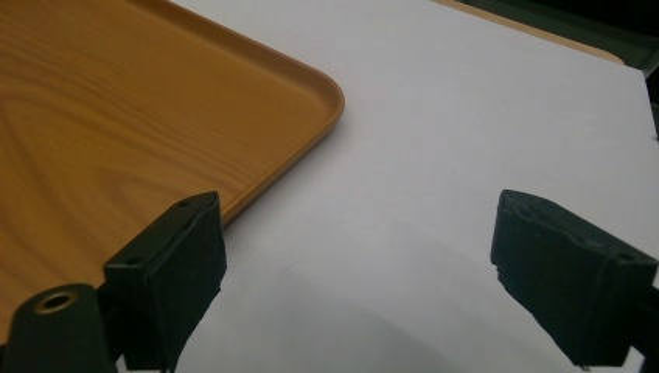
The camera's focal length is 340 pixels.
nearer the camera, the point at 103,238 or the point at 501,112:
The point at 103,238
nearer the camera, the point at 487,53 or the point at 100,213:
The point at 100,213
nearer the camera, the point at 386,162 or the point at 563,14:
The point at 386,162
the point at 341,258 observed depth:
5.5 inches
